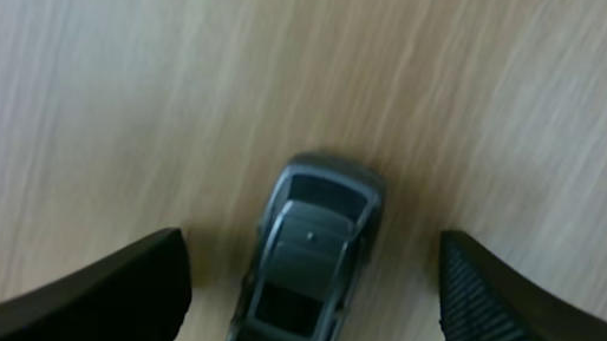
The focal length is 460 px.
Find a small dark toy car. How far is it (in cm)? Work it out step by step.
Location: (321, 217)
Edges: (250, 266), (350, 300)
Span in the image = sqrt((350 - 250)^2 + (300 - 266)^2) = 106 px
Real span: about 2.3 cm
Depth = focal length * real span / span in the image = 460 * 2.3 / 106 = 10.0 cm
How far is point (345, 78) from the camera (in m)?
0.110
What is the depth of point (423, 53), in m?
0.109
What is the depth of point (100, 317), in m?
0.077
